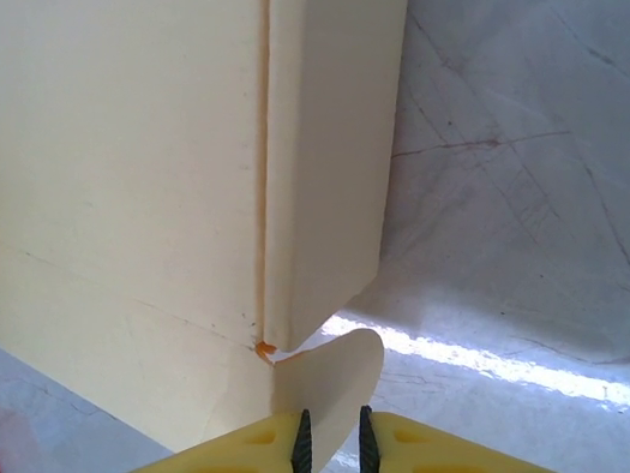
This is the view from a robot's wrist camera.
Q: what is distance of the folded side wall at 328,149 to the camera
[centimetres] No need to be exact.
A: approx. 8 centimetres
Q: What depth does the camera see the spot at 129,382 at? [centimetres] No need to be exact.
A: approx. 12 centimetres
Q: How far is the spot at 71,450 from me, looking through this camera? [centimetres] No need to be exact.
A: approx. 24 centimetres
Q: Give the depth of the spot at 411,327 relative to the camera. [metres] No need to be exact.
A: approx. 0.12 metres
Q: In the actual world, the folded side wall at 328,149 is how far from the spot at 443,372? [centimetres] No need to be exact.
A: approx. 7 centimetres
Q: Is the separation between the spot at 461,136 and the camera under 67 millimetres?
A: no
